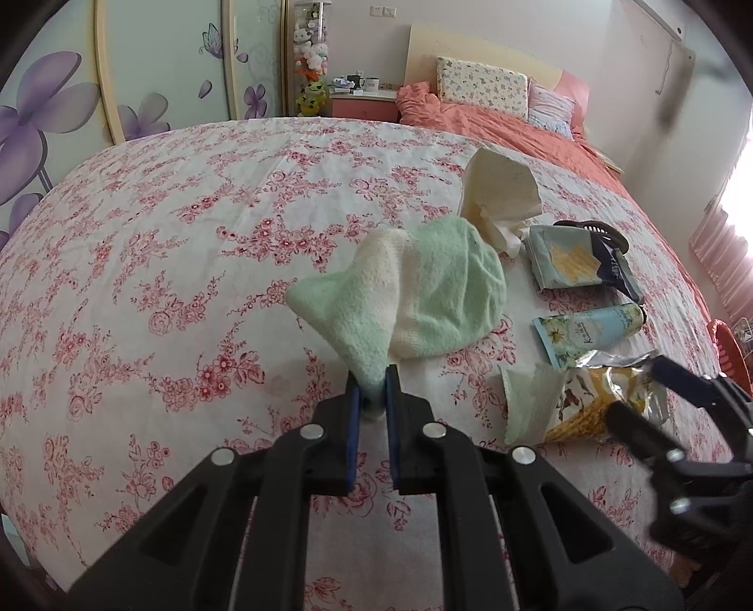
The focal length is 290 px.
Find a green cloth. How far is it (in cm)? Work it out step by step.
Location: (424, 291)
Edge pixels: (365, 238), (441, 354)
Apparent size = √((441 - 365)² + (354 - 238)²) = 139 px
Real size ≈ 6.4 cm
Distance from the camera = focal length × real size / apparent size = 290 × 6.4 / 139 = 13.4 cm
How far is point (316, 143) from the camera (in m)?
0.289
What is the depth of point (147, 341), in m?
0.127
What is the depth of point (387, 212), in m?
0.211
